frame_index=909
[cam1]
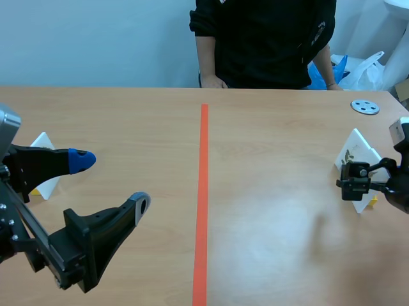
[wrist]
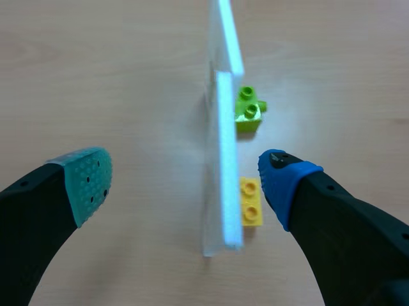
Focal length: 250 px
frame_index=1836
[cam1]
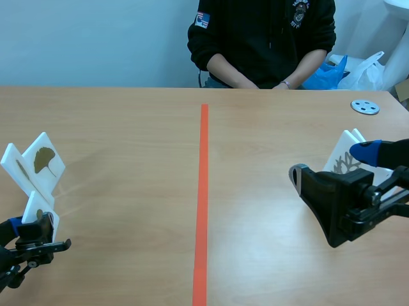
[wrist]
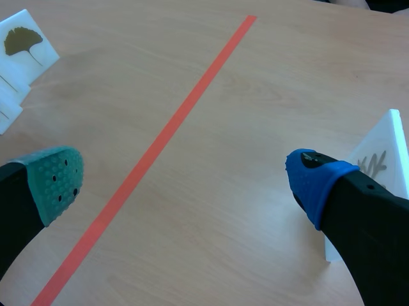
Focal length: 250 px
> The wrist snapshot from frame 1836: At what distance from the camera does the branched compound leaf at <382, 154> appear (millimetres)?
183
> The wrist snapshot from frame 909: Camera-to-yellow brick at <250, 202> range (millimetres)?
187
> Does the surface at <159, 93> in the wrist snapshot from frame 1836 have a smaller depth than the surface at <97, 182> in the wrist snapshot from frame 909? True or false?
False
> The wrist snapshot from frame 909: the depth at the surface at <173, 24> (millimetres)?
262
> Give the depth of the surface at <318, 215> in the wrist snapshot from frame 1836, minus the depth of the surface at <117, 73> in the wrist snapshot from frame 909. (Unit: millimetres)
-141
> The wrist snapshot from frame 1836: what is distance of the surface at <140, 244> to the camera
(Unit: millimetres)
303
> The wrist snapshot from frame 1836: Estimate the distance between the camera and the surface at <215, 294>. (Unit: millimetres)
270
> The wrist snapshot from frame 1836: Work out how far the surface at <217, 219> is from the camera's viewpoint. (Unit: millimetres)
312
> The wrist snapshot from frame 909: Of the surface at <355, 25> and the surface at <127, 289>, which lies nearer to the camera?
surface at <127, 289>
